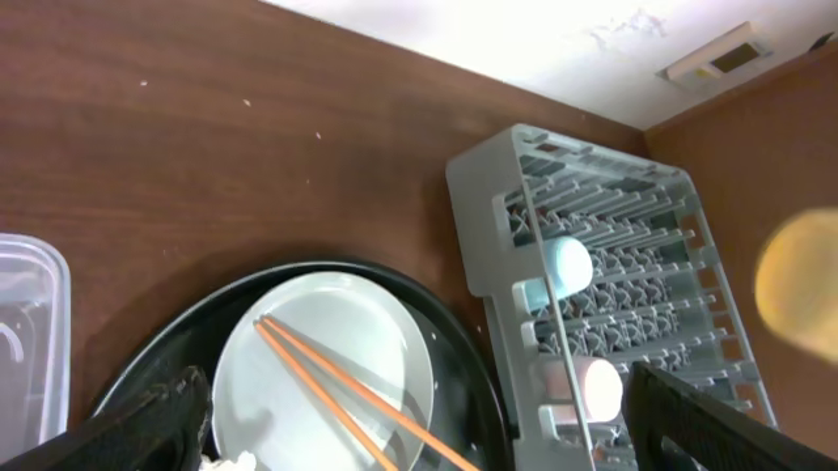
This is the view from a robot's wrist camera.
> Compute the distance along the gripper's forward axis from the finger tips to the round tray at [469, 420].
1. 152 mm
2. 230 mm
2
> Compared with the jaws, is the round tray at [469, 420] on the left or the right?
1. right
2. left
1
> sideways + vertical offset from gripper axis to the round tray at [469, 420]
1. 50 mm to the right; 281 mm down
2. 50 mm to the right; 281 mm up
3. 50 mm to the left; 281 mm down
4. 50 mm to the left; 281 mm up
1
